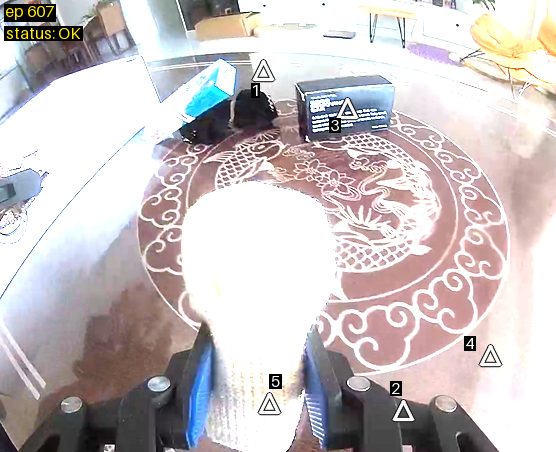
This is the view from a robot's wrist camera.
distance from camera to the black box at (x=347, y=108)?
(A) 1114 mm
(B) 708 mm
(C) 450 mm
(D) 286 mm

D

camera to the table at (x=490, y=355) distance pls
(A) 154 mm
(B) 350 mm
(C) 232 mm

A

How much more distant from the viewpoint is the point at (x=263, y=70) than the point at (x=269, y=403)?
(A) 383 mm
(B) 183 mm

A

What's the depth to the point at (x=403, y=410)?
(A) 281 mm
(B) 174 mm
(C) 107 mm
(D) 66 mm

D

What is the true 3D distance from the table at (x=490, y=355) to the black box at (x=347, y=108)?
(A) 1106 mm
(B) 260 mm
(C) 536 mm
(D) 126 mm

B

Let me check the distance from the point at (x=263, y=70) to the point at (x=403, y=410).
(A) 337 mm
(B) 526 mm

B

